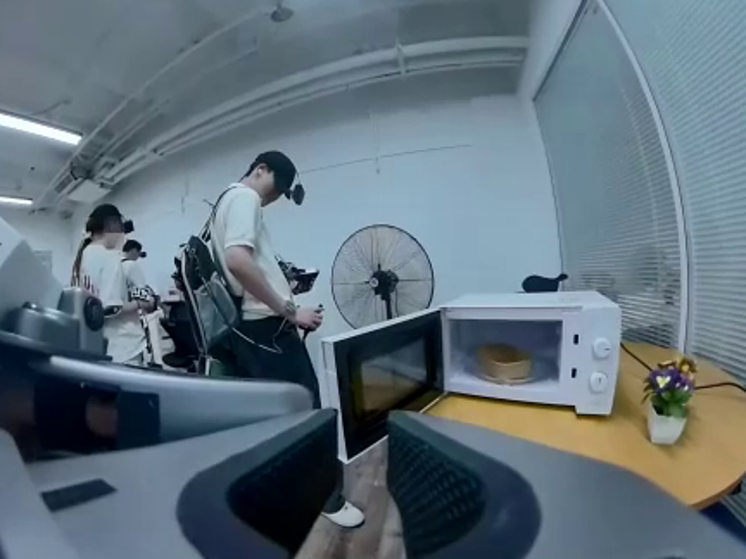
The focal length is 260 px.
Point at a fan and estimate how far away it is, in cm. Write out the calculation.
Position in the image: (380, 278)
Edges: (332, 286), (428, 259)
Span in the image = sqrt((428 - 332)^2 + (286 - 259)^2) = 100 px
Actual span: about 67.5 cm
Depth = focal length * actual span / span in the image = 260 * 67.5 / 100 = 175.5 cm
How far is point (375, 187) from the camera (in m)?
2.195
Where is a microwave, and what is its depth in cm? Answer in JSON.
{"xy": [546, 349], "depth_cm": 62.9}
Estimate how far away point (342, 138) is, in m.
2.270
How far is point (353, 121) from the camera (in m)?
2.246
